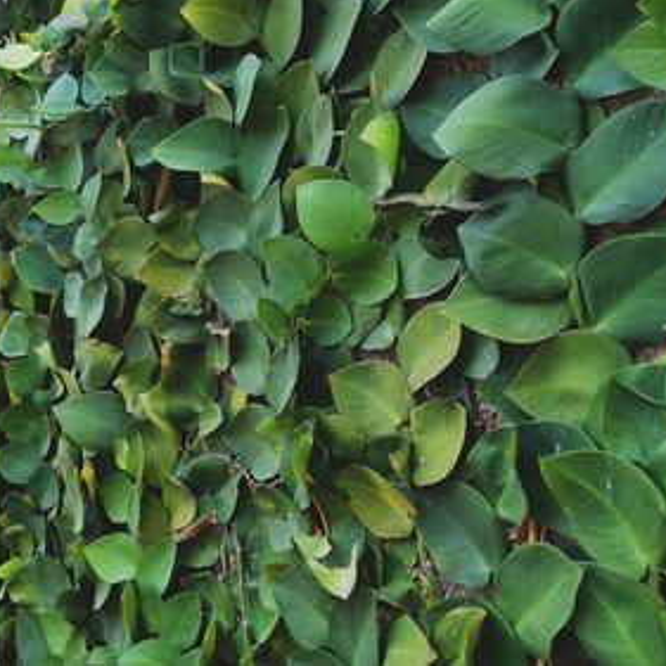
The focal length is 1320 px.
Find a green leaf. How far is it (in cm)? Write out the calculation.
Location: (513, 129)
Endpoints: (434, 138), (579, 117)
Size in pixels = √((579 − 434)² + (138 − 117)²) = 147 px
True size ≈ 10.1 cm
Distance = focal length × true size ÷ size in pixels = 1320 × 10.1 ÷ 147 = 90.7 cm
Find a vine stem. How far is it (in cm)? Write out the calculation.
Location: (430, 202)
Endpoints: (378, 200), (484, 207)
Size in pixels = √((484 − 378)² + (207 − 200)²) = 106 px
True size ≈ 7.9 cm
Distance = focal length × true size ÷ size in pixels = 1320 × 7.9 ÷ 106 = 98.4 cm
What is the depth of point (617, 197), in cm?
88.1
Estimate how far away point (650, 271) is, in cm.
86.3
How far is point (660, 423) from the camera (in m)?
0.847
